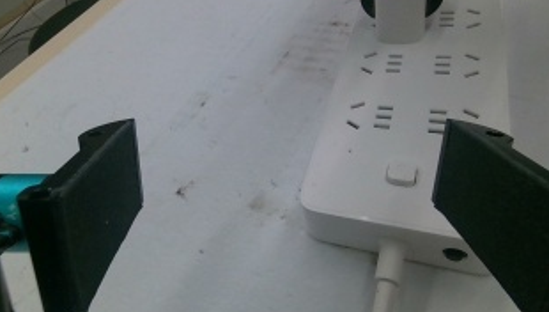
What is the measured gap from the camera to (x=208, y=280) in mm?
196

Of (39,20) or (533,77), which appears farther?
(39,20)

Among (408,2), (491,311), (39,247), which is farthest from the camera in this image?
(408,2)

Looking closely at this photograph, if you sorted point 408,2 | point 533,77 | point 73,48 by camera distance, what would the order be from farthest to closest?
point 73,48, point 533,77, point 408,2

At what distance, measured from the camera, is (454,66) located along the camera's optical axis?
0.212 m

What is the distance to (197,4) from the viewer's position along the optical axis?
378 mm

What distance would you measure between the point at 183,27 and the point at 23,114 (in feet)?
0.534

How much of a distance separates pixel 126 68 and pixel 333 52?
0.601 feet

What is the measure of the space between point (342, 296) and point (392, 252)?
0.032 meters

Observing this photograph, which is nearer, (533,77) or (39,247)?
(39,247)

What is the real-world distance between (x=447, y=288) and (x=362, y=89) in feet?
0.349

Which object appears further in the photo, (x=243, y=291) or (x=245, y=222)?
(x=245, y=222)

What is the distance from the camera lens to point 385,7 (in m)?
0.219

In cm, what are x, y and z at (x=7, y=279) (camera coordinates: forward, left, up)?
(22.2, 15.8, -7.3)

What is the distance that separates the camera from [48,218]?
0.063 meters

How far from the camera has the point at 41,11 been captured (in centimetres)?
207.9

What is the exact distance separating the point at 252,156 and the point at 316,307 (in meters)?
0.098

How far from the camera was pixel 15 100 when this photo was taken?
344mm

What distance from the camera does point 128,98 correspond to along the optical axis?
30.6 centimetres

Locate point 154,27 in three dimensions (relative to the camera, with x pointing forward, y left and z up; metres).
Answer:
(0.369, 0.119, 0.127)

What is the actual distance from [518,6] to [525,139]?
0.123m

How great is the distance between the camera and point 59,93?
0.334m

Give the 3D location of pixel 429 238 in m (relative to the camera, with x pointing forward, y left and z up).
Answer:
(0.161, -0.062, -0.033)
